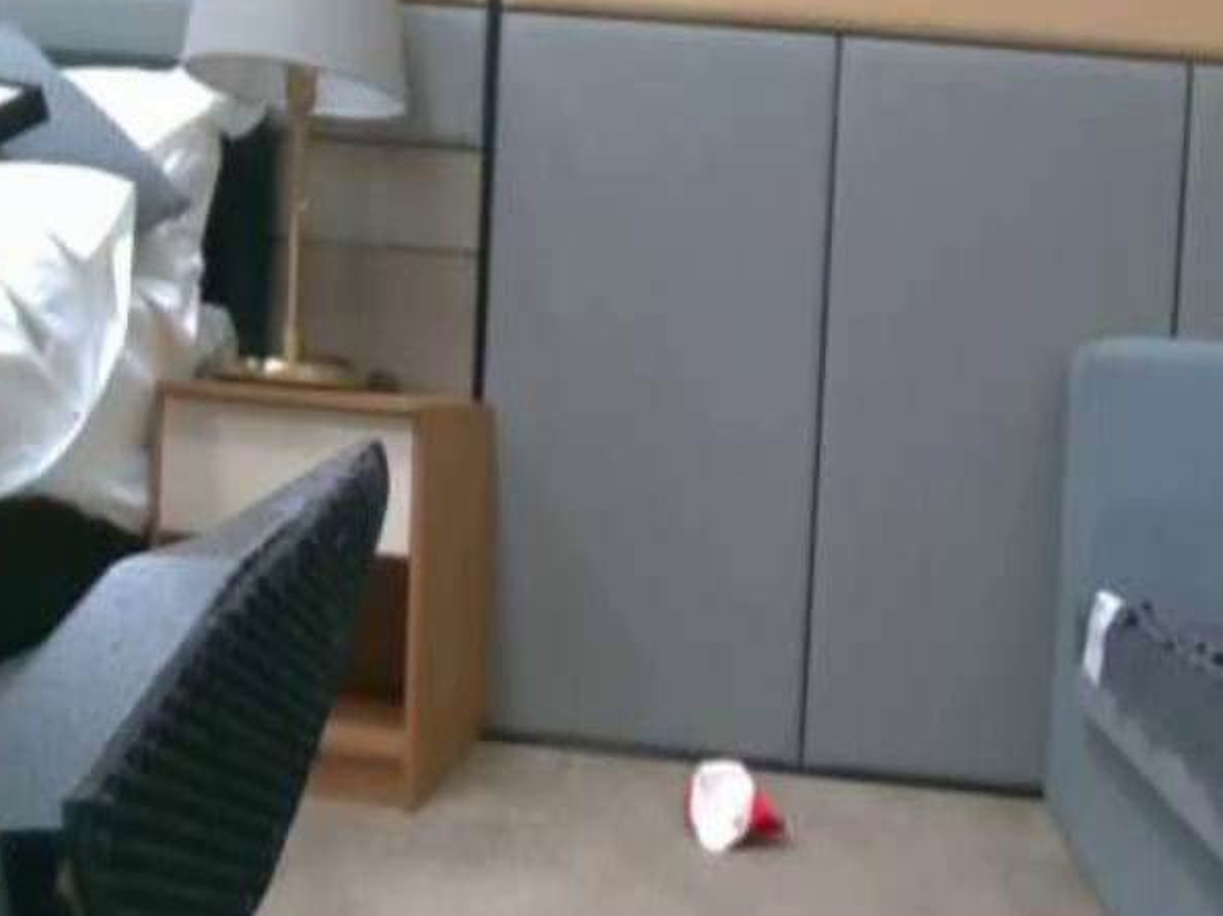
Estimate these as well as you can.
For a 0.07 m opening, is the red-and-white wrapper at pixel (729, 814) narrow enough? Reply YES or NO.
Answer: NO
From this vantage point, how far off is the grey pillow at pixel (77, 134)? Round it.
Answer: Close to 126 cm.
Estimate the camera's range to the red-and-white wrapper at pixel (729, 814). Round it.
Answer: Estimated at 134 cm.
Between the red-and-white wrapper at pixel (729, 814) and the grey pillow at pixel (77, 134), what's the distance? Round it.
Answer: Just about 106 cm.
